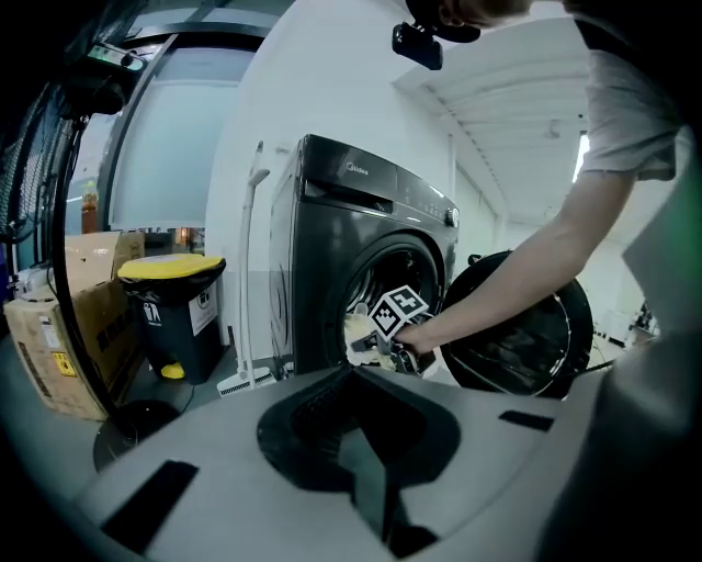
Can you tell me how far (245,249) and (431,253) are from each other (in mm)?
555

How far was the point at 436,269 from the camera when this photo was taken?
1.690 ft

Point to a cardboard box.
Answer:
[82, 319]

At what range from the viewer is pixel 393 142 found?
1173 mm

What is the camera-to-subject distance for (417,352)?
0.288 meters

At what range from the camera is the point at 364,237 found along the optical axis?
1.058ft

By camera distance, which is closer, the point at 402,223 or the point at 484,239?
the point at 402,223

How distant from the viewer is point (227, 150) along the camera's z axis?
2.042ft

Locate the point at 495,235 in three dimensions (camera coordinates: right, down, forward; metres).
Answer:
(4.265, -1.435, 3.854)

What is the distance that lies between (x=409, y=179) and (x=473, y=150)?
3.135 metres

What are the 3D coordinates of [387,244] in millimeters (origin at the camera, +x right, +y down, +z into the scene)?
(86, -91, 368)

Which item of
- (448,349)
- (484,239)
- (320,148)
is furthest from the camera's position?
(484,239)

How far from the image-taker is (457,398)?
0.058 m

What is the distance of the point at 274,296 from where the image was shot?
1.720ft

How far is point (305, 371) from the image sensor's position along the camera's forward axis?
0.341m

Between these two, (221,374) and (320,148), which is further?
(221,374)

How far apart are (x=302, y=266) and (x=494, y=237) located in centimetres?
572.8

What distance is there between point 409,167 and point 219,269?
1.717 meters
